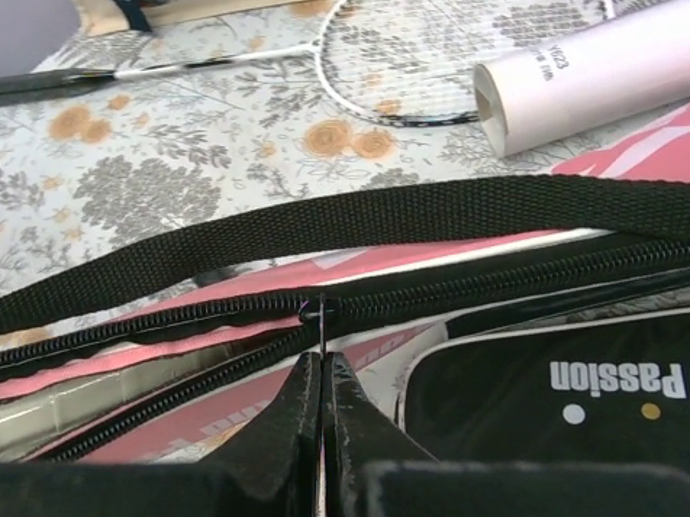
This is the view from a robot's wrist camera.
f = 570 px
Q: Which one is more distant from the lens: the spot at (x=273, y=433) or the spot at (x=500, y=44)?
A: spot at (x=500, y=44)
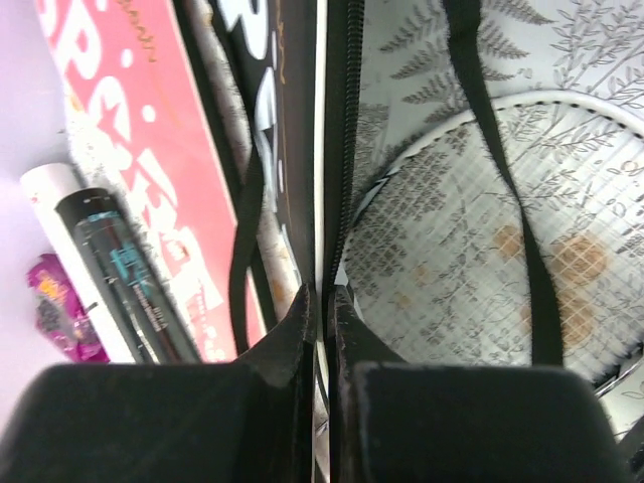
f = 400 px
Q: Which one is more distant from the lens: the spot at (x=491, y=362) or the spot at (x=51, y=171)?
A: spot at (x=51, y=171)
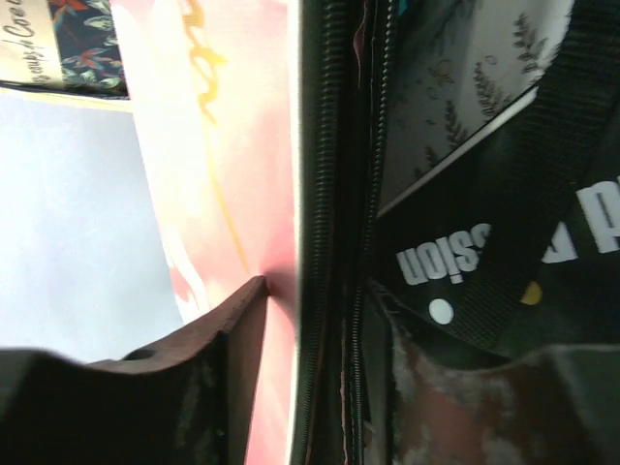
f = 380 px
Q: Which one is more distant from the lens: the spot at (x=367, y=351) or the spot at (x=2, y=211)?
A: spot at (x=2, y=211)
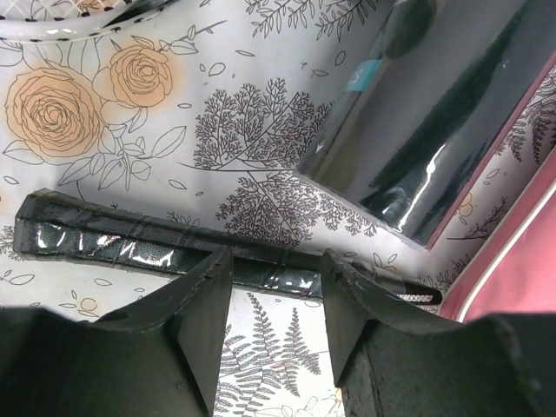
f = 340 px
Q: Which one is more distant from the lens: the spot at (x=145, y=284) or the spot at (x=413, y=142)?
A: spot at (x=145, y=284)
